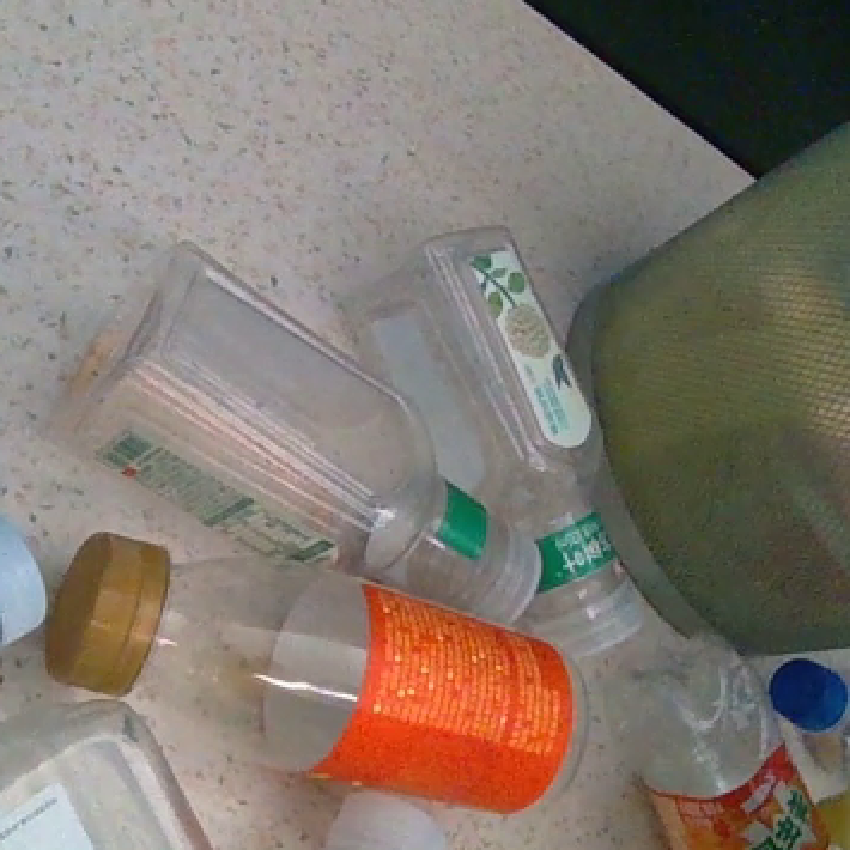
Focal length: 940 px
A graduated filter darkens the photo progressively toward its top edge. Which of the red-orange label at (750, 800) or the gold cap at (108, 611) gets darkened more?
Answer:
the gold cap
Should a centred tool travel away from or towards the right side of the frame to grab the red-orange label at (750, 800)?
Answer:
towards
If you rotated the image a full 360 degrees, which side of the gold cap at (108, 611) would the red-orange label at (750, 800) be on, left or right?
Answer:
right
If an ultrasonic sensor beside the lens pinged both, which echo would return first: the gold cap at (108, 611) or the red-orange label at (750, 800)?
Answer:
the gold cap
